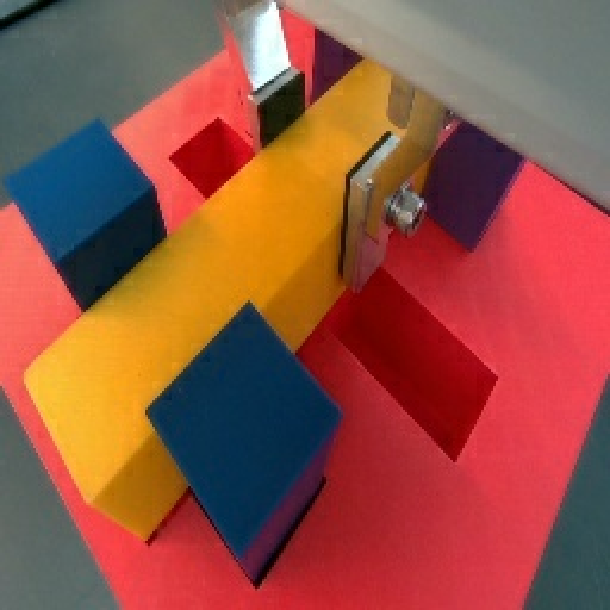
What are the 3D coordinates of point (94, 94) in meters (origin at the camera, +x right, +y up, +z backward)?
(-0.157, 0.122, -0.284)

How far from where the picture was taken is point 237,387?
8.2cm

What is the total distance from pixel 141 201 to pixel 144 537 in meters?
0.075

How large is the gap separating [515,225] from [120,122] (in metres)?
0.265

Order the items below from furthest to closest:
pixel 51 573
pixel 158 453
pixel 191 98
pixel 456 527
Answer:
pixel 191 98, pixel 51 573, pixel 456 527, pixel 158 453

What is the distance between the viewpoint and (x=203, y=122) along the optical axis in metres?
0.197

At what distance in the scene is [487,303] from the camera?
15.9 centimetres

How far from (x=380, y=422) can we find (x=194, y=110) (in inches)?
6.09

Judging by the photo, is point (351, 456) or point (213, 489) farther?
point (351, 456)

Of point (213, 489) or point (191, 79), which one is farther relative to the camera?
point (191, 79)

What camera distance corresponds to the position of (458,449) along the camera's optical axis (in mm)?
142

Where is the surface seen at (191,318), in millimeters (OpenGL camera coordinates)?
(-29, -3, -103)

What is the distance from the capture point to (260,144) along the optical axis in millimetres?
135

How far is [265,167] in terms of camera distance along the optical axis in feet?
0.424

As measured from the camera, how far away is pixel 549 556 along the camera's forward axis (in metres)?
0.171

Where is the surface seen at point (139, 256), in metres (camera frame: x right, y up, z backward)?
(-0.049, 0.011, -0.113)

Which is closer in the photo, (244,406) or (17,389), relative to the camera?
(244,406)

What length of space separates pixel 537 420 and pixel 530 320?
0.034 metres

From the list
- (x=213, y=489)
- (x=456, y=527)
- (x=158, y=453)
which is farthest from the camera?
(x=456, y=527)

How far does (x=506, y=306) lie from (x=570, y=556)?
96 mm

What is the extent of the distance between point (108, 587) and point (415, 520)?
131 mm

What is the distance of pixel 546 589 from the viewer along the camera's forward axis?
16.5 cm

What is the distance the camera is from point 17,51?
0.987 ft
